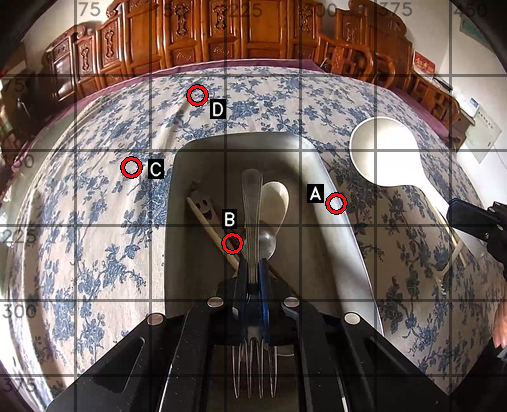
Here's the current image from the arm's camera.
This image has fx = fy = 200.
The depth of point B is 0.160 metres.
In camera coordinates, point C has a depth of 0.218 metres.
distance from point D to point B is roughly 0.325 metres
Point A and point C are 0.245 metres apart.
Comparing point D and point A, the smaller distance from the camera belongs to point A.
